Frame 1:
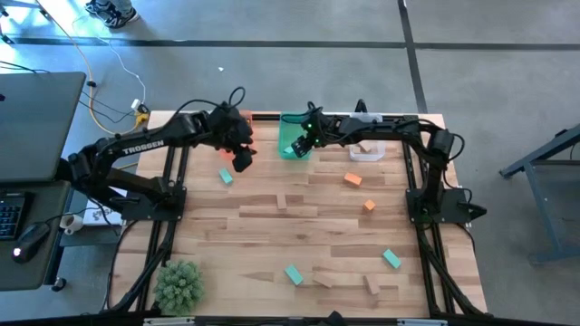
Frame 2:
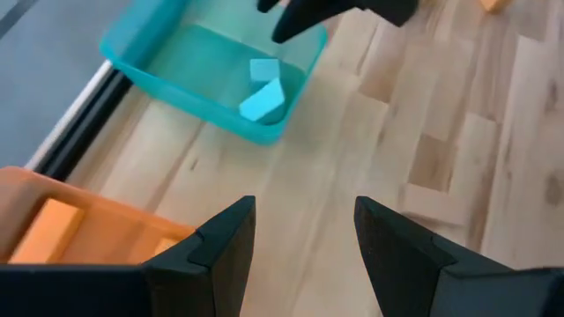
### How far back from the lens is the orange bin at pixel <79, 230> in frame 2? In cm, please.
~26.4 cm

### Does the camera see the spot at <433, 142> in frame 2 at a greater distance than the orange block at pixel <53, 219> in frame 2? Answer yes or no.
yes

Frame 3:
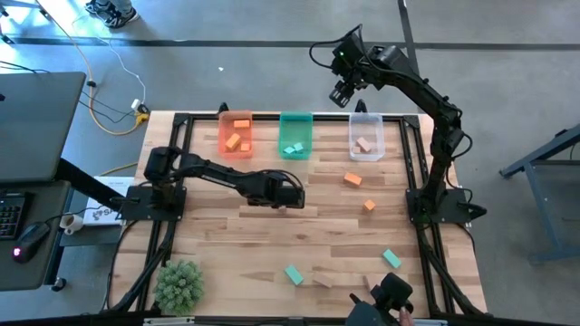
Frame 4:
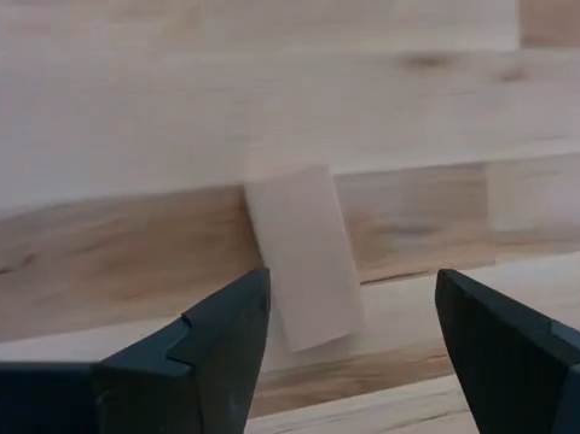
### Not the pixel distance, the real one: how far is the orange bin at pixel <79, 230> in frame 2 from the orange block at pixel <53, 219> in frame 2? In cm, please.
~2.3 cm

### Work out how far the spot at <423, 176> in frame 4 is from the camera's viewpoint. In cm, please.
~14.8 cm

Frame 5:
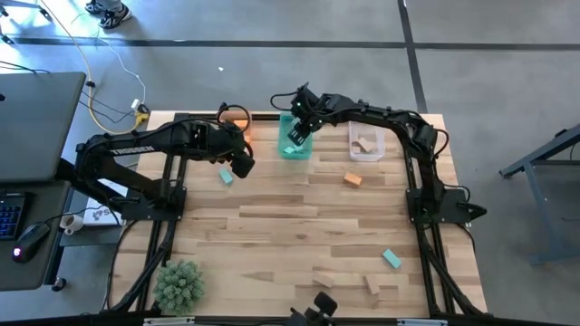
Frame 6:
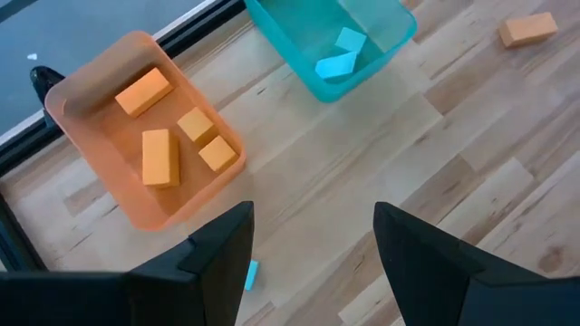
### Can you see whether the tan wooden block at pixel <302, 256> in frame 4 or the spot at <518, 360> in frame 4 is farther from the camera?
the tan wooden block at pixel <302, 256> in frame 4

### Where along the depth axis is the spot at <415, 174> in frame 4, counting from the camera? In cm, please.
~14.7 cm

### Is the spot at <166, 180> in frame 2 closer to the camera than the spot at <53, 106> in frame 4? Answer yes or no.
no

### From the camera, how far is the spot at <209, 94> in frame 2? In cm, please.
~31.5 cm

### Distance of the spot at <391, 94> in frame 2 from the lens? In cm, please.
~33.0 cm

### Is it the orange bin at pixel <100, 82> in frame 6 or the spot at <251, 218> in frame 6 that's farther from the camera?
the orange bin at pixel <100, 82> in frame 6

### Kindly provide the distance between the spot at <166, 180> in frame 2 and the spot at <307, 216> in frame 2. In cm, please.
~14.4 cm

